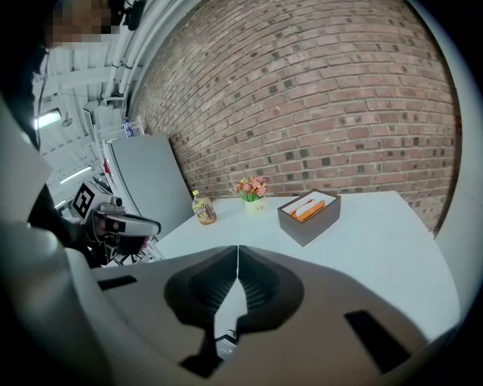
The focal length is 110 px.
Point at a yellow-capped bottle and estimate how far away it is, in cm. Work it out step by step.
Pixel: (204, 209)
Edges: (195, 190), (209, 223)
Apparent size = √((209 - 195)² + (223 - 190)²) = 36 px
True size ≈ 20.3 cm
Distance = focal length × true size / apparent size = 110 × 20.3 / 36 = 62.0 cm
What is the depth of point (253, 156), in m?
0.675
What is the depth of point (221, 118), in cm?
66.0
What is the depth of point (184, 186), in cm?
106.6
